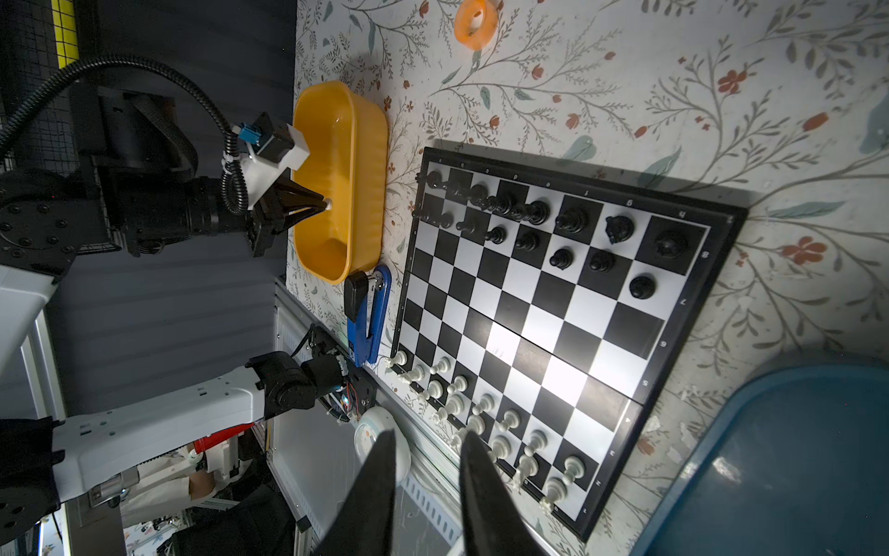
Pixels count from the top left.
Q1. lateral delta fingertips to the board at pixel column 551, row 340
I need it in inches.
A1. 4 in right.

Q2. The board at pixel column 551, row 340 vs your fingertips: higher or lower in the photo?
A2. Higher.

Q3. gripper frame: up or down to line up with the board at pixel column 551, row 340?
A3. Down.

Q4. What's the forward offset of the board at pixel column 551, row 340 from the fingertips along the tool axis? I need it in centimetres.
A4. 16 cm.

